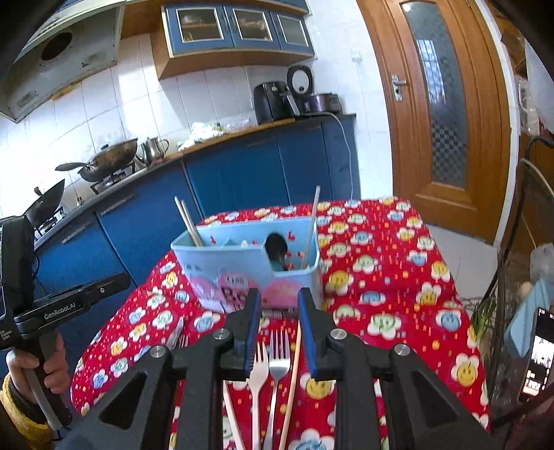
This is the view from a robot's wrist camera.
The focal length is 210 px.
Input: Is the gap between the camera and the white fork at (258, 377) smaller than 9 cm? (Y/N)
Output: N
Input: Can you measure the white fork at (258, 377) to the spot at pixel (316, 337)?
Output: It comes to 15.8 cm.
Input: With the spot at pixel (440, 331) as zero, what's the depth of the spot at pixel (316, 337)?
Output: Looks like -9.6 cm.
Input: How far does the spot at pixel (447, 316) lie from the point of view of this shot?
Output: I'd say 18.5 cm.
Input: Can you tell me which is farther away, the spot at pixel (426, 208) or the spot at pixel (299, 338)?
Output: I'd go with the spot at pixel (426, 208).
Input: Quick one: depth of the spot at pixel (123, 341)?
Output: The camera is 25.9 cm from the spot at pixel (123, 341).
